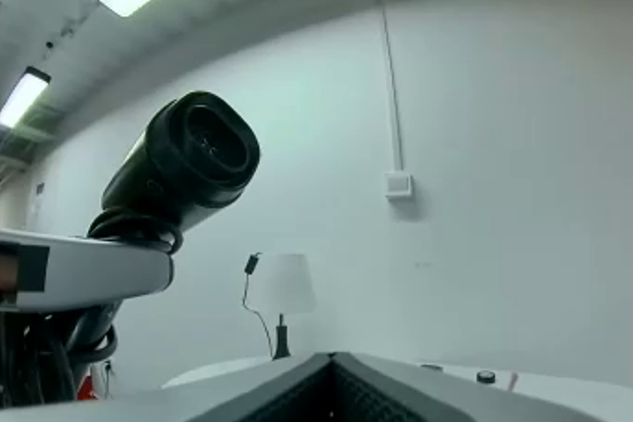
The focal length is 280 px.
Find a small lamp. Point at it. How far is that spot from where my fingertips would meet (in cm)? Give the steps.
Where the fingertips would meet: at (311, 340), depth ≈ 10.7 cm
Small lamp: at (282, 288), depth ≈ 76.0 cm
Forward = object depth - fingertip depth = 76.0 - 10.7 = 65.3 cm
Right of the fingertips ≈ -12.3 cm
Down from the fingertips ≈ 16.8 cm
Straight-line distance = sqrt(forward^2 + right^2 + down^2) = sqrt(65.3^2 + (-12.3)^2 + 16.8^2) = 68.5 cm
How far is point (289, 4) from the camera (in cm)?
131.4
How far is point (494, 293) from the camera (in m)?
0.759
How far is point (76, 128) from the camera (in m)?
2.166
